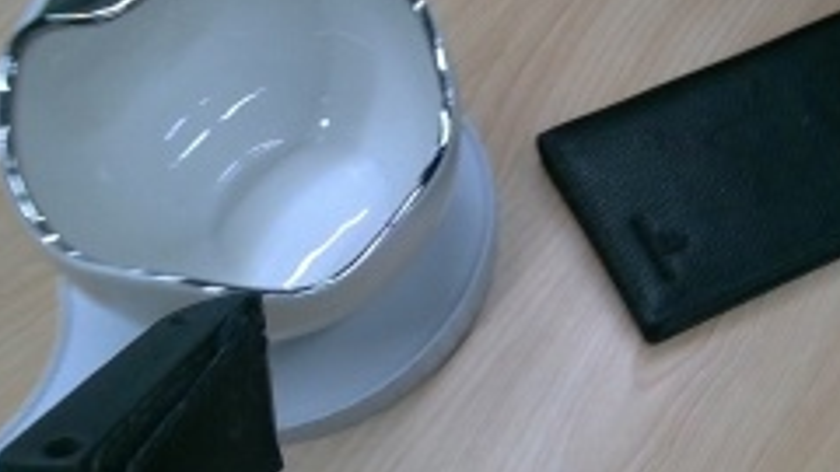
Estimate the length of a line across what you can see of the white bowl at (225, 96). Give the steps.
Real span ≈ 12.4 cm
Opposite edges: (14, 39), (452, 176)
Apparent span = sqrt((452 - 14)^2 + (176 - 39)^2) = 459 px
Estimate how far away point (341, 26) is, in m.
0.273
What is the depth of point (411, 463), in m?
0.256
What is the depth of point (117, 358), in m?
0.077
